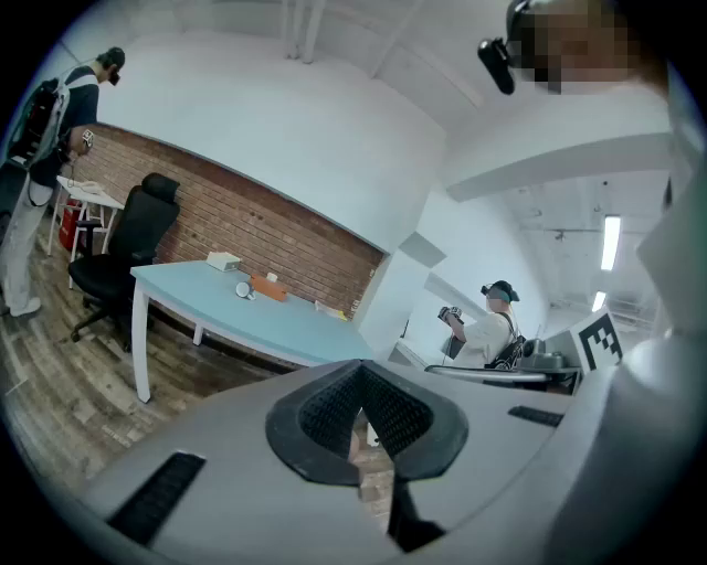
Operator: What is the direct line distance between the point at x=358, y=236 and the point at x=283, y=237 (m)? Number only.
Robot: 0.58
Operator: I want to know how far the point at x=358, y=236 is from the camera. Give it in m. Number only.
Robot: 1.29
Operator: Which is nearer to the camera, would you say: the point at x=482, y=223 or the point at x=422, y=162?
Robot: point at x=422, y=162
Operator: Say whether the point at x=355, y=140 is located less than 2 m from the camera that shot this.
Robot: yes
Operator: In this picture, how far from the camera is the point at x=408, y=305 (m)? Number only.
Robot: 1.39
